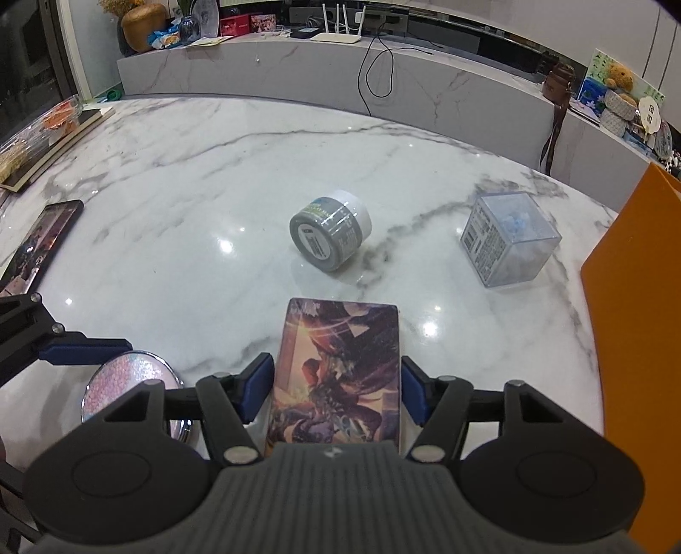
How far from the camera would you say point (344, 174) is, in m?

Maybe 0.264 metres.

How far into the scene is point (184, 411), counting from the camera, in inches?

About 3.2 inches from the camera.

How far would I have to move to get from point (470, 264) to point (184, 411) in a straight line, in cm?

approx 19.6 centimetres

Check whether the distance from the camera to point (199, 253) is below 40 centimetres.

Yes.

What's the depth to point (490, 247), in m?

Maybe 0.184 metres.

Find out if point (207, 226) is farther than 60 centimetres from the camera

No.

